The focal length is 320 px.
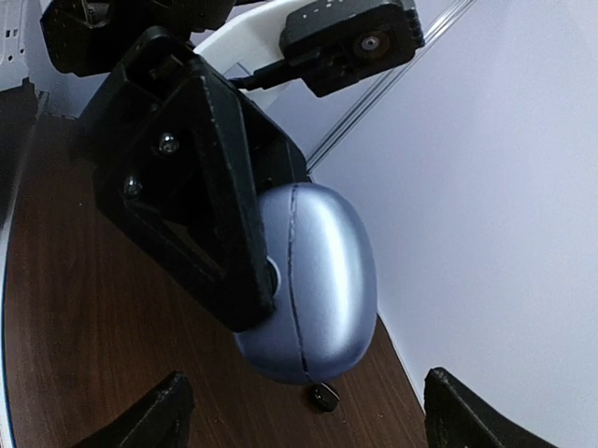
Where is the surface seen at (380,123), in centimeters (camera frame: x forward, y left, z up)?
(80.2, -20.6, 26.3)

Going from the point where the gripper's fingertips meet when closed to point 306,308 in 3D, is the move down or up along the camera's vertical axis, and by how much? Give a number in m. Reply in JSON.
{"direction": "up", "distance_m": 0.032}

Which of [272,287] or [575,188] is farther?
[575,188]

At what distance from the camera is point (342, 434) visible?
0.433 metres

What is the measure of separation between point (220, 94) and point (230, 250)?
0.051m

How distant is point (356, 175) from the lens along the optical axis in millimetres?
841

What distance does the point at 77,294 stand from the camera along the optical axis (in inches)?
12.64

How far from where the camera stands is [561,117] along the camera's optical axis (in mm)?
482

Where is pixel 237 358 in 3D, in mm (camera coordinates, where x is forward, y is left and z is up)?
(421, 95, -197)

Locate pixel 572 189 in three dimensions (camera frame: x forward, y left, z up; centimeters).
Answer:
(46.4, -52.7, 6.5)

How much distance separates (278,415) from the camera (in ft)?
1.302

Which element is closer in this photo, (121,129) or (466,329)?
(121,129)

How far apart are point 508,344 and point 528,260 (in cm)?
17.4

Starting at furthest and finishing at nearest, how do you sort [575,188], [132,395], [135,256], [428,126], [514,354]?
[428,126]
[514,354]
[575,188]
[135,256]
[132,395]

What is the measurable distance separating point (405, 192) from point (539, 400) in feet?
1.864

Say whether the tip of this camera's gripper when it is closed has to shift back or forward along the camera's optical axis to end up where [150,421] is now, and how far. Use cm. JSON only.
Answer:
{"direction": "back", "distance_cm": 2.8}

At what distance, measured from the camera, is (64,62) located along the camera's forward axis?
0.479 feet

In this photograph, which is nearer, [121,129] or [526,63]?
[121,129]

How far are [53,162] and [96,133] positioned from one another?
1.459ft

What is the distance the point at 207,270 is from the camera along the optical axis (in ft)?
0.296

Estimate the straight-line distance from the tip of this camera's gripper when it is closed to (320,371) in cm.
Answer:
1.7

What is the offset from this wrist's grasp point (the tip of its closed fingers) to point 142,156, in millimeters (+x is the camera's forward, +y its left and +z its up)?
(6, 57, 77)

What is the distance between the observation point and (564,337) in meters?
0.437

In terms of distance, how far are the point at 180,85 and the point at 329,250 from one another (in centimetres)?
7.1

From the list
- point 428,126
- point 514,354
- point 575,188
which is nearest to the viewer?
point 575,188

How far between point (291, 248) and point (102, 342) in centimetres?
35.3

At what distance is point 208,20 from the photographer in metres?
0.158
